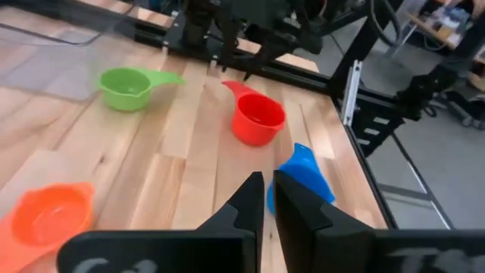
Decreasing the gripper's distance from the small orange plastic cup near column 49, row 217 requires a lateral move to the left.
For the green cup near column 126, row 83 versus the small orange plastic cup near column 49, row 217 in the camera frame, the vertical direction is up.
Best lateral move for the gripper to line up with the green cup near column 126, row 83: left.
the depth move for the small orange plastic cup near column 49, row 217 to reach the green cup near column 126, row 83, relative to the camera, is farther
